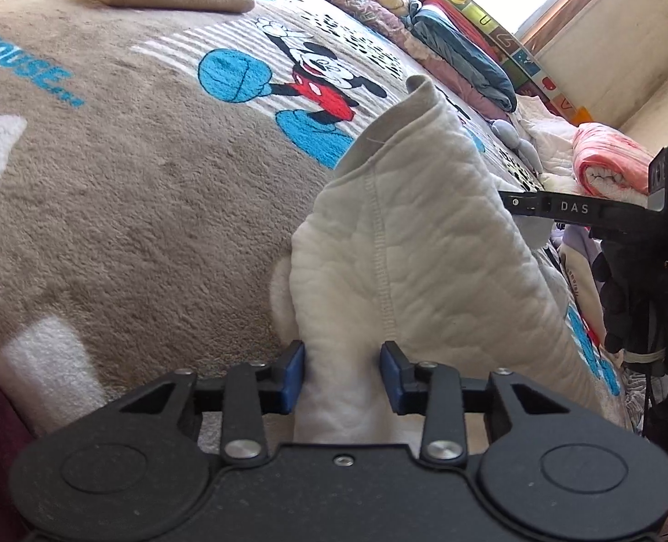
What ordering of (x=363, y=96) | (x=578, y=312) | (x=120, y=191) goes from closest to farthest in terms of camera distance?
(x=120, y=191) → (x=363, y=96) → (x=578, y=312)

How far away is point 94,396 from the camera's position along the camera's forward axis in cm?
10.3

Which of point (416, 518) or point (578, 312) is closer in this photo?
point (416, 518)

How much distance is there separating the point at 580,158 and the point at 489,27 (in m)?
0.955

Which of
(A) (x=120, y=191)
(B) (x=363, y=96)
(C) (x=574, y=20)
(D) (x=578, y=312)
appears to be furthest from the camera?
(C) (x=574, y=20)

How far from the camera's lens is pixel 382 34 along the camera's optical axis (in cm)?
103.2

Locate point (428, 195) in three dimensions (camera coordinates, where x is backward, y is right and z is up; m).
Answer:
(-0.159, 0.046, 0.037)

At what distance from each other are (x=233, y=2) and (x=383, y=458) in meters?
0.567

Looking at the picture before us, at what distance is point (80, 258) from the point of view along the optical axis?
12.4cm

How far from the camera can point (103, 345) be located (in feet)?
0.376

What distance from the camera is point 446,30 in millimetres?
1030

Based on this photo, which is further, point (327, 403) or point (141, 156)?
point (141, 156)

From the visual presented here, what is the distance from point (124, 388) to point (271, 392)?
0.227 feet

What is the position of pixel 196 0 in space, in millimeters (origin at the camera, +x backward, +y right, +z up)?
(-328, -192, 370)

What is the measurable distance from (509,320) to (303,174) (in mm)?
170

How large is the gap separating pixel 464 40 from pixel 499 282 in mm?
1387

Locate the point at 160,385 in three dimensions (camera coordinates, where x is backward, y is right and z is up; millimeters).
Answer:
(-82, -48, -32)

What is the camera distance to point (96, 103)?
0.555 ft

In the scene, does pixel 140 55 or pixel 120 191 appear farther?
pixel 140 55

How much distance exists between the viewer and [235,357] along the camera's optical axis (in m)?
0.146

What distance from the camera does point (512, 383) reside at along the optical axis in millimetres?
85

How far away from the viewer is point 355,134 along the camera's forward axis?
33.7cm

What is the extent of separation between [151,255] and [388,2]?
141.0 cm
